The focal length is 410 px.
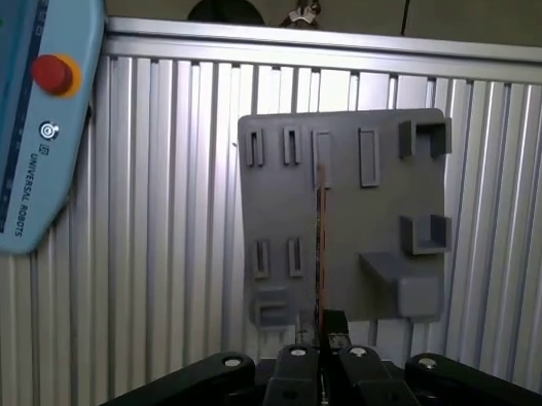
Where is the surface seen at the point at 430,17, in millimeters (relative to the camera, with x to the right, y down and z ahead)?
(460, -533, 1167)

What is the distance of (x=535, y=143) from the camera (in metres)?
0.41

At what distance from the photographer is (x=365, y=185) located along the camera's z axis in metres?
0.40

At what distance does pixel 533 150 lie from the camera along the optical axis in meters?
0.41

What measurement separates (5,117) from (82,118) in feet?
0.23

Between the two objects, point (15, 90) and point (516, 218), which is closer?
point (15, 90)

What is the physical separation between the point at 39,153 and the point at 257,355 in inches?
11.40

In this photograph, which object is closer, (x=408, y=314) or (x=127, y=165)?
(x=408, y=314)

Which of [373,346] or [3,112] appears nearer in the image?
[3,112]

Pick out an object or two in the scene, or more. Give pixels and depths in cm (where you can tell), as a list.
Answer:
- grey holder tray [344, 230]: 41.2 cm
- ram [320, 237]
- teach pendant [9, 103]: 37.7 cm

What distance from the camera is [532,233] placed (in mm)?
419

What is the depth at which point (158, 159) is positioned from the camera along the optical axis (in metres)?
0.41

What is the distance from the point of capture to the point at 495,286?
0.42 metres

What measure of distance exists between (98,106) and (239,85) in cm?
14.1

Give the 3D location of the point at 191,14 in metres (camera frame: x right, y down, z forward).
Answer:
(-0.215, -0.512, 1.132)

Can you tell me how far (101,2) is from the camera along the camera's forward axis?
366 millimetres

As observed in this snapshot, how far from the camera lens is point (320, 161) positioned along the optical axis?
0.40 meters

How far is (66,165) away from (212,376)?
335mm
